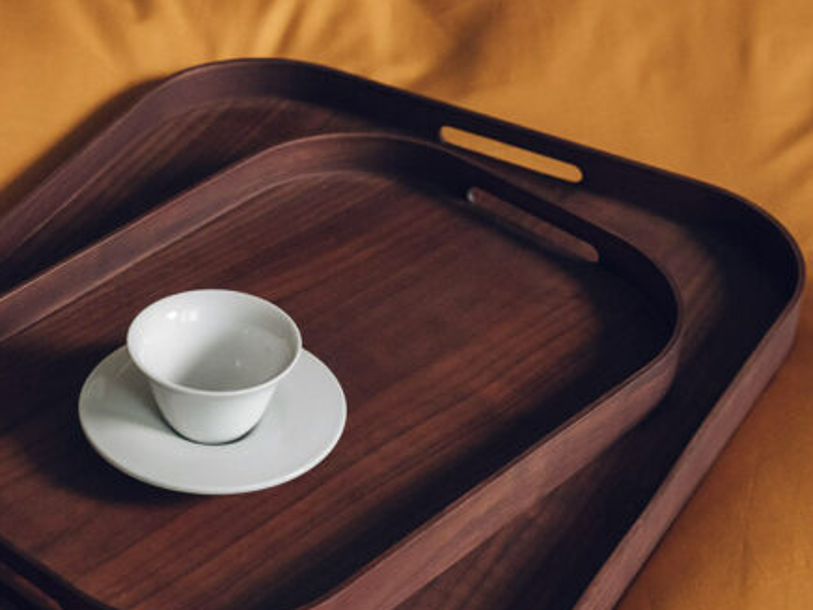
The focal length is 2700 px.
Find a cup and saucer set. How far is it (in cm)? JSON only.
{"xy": [211, 396], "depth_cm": 118.8}
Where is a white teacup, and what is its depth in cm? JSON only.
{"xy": [215, 360], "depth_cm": 124.3}
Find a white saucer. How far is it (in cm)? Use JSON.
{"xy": [226, 463], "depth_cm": 121.3}
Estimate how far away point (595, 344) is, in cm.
131.5
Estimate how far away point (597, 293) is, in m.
1.344
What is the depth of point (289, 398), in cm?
124.6
